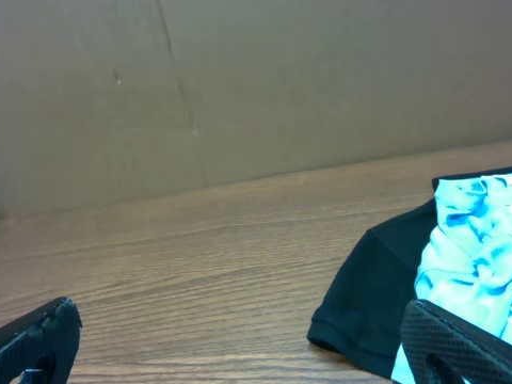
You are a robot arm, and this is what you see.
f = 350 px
Operator: Bucketing x into two bins where bin 0 is the right half, which does the part of the light blue T-shirt located at (x=502, y=266) fall in, column 1 or column 0?
Robot: Column 0.
Operator: Which side edge of the image is the light blue T-shirt located at (x=502, y=266) close to, left or right?
Robot: Right.
